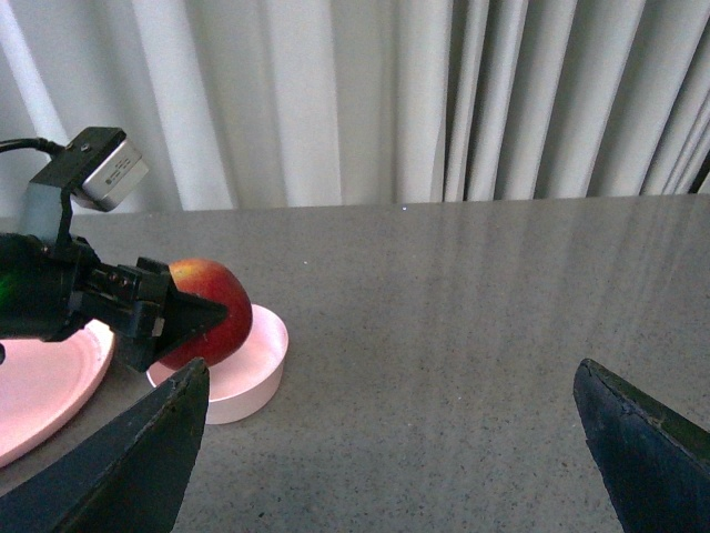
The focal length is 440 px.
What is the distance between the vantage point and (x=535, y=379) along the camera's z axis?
1.346 feet

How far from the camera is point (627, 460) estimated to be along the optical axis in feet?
0.273

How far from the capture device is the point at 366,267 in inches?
22.83

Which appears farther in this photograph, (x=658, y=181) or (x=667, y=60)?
(x=658, y=181)

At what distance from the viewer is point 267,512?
0.306 meters

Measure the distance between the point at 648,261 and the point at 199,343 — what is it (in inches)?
22.60

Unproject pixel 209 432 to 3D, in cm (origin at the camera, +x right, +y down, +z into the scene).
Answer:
(-12.0, 13.2, 36.2)

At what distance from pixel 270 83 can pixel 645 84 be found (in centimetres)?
54.7

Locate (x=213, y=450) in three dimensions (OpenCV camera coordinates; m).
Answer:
(-0.112, 0.141, 0.348)

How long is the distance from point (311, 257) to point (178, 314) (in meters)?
0.311

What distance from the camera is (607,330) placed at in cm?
46.8

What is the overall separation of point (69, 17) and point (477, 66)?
54.5 centimetres

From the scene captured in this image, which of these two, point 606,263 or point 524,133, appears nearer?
point 606,263

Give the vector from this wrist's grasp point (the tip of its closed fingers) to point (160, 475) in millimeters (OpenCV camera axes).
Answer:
(-43, 15, -21)

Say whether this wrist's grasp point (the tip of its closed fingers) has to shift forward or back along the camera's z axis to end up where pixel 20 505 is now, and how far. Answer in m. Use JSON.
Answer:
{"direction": "back", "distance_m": 0.041}

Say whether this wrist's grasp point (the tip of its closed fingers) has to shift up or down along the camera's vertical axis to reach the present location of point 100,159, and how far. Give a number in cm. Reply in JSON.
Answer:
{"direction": "up", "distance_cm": 8.7}

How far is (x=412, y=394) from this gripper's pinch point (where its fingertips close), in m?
0.311

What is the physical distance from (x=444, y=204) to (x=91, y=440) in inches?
28.21

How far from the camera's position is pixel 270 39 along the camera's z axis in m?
0.597

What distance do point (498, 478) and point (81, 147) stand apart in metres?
0.358

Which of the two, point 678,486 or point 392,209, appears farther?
point 392,209

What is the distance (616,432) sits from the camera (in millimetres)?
86

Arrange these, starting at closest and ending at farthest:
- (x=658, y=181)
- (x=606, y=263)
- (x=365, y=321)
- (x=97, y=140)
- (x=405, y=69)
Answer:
(x=97, y=140) < (x=365, y=321) < (x=606, y=263) < (x=405, y=69) < (x=658, y=181)

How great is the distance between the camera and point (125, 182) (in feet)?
0.859

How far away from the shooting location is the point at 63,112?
24.63 inches

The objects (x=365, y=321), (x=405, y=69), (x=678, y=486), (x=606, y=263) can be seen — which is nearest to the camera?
(x=678, y=486)

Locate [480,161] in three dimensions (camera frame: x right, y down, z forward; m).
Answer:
(0.197, -0.173, 0.691)
